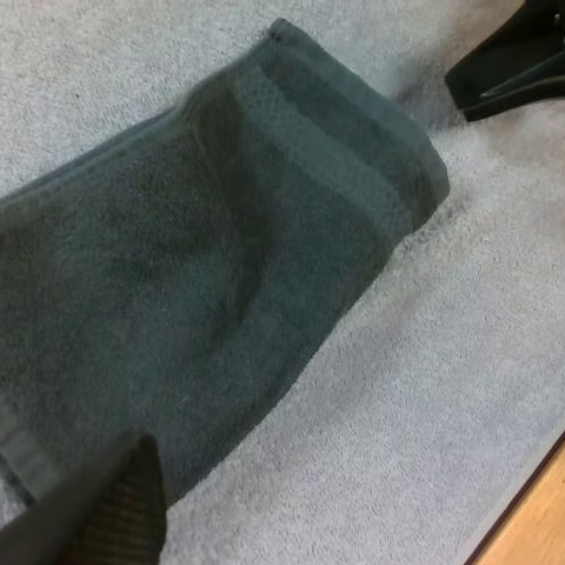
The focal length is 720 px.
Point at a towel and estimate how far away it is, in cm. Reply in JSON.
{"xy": [152, 288], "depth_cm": 33.3}
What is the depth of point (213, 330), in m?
0.341
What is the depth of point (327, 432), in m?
0.355
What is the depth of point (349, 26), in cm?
43.1
